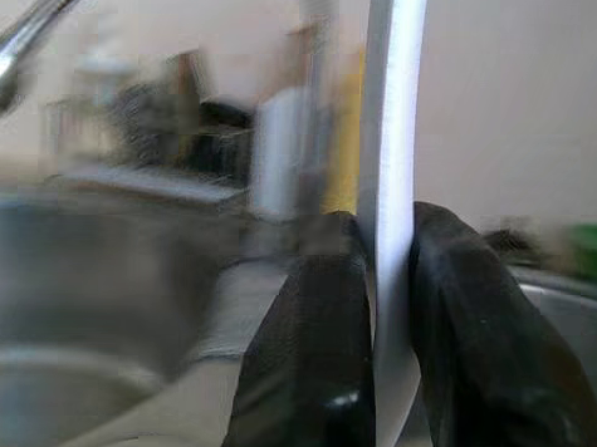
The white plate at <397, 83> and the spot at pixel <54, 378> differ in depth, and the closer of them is the white plate at <397, 83>.
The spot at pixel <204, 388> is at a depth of 274 millimeters.
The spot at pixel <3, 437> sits 465 millimeters from the camera.
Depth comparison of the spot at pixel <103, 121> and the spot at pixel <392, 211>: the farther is the spot at pixel <103, 121>.
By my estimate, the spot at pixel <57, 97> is 601 millimeters from the camera.
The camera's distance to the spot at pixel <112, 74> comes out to 534 millimeters.
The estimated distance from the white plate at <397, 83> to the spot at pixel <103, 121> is 527 millimeters.
